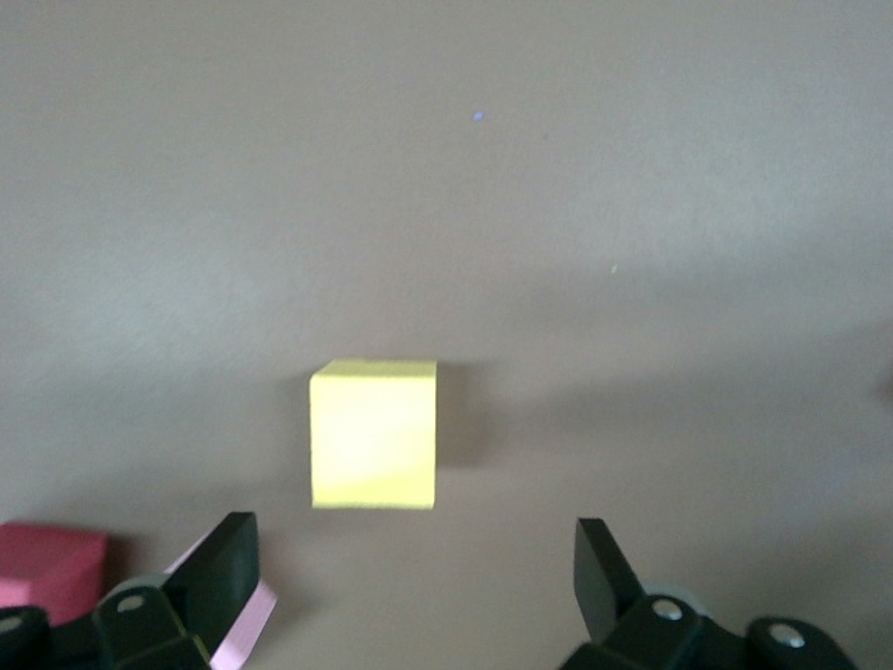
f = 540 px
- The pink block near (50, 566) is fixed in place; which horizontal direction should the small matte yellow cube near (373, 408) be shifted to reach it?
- left
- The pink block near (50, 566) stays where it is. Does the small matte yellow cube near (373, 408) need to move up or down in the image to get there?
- down
